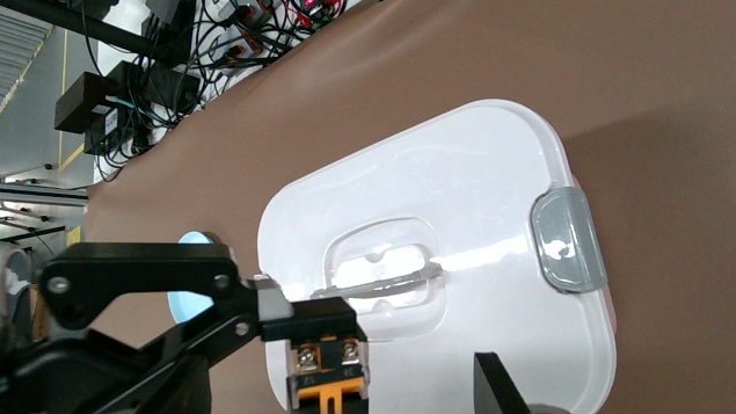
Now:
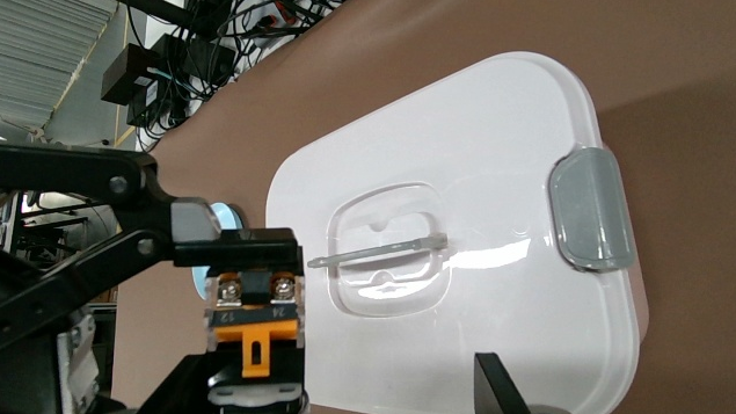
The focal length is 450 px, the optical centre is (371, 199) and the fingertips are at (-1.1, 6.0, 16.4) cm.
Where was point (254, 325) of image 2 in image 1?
[329, 385]
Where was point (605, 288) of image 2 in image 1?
[585, 306]
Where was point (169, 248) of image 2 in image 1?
[258, 327]
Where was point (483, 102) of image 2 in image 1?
[466, 144]
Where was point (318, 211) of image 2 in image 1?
[312, 245]
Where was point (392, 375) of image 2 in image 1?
[398, 394]
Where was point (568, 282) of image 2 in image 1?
[554, 303]
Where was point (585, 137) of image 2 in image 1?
[559, 176]
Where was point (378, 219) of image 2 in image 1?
[373, 251]
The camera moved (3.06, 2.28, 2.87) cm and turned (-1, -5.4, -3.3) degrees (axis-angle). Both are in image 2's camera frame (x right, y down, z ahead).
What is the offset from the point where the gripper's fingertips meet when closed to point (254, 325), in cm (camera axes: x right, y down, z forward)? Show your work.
Match in image 1: (329, 385)
Lens distortion: small
With the camera's turn undone = (329, 385) rotated by (1, 5.4, 3.3) degrees = (361, 373)
Shift in x = 361 − 254 = 107 px
Pixels from centre = 361 − 371 = -10 px
Depth = (focal length × move right − pixels from centre × move ahead) / shift = (450 × 3.06 − (-10) × 2.87) / 107 = (1377 − (-28.7)) / 107 = 1405.7 / 107 = 13.1 cm
Right of the camera = (x − centre x) × depth / focal length = (254 − 371) × 13.1 / 450 = -3.4 cm
Down from the camera = (y − centre y) × depth / focal length = (325 − 199) × 13.1 / 450 = 3.7 cm
Offset = (right, down, depth) − fingertips = (-3.4, 3.7, 13.1) − (-1.1, 6.0, 16.4) = (-2.3, -2.3, -3.3) cm
Between the fingers? no
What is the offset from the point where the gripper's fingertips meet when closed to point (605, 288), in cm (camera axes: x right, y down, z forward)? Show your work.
Match in image 1: (585, 306)
Lens distortion: small
With the camera's turn undone = (585, 306) rotated by (1, 5.4, 3.3) degrees = (632, 317)
Shift in y = 317 − 288 = 29 px
Pixels from centre = 317 − 199 = 118 px
Depth = (focal length × move down − pixels from centre × move ahead) / shift = (450 × 2.28 − 118 × 2.87) / 29 = (1026 − 338.66) / 29 = 687.34 / 29 = 23.7 cm
Right of the camera ≈ 12.4 cm
Down from the camera ≈ 4.8 cm
Offset = (right, down, depth) − fingertips = (12.4, 4.8, 23.7) − (-1.1, 6.0, 16.4) = (13.5, -1.2, 7.3) cm
Between the fingers? no
